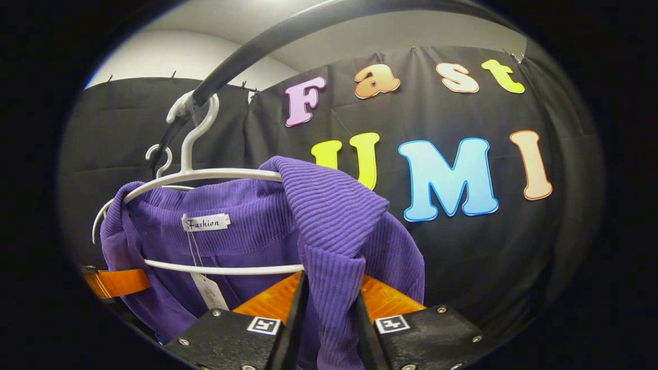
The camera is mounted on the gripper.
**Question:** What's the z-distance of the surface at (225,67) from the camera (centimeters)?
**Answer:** Roughly 7.6 cm from the viewpoint.

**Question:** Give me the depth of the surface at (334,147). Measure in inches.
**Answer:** The depth is 30.4 in.

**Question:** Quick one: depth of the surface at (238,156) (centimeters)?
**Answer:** Its depth is about 95.6 cm.

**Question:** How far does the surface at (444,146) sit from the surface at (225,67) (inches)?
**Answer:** Best guess: 26.4 in.

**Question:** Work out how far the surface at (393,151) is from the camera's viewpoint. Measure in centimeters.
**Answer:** Somewhere near 64.0 cm.

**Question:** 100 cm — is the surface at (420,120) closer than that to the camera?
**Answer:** Yes

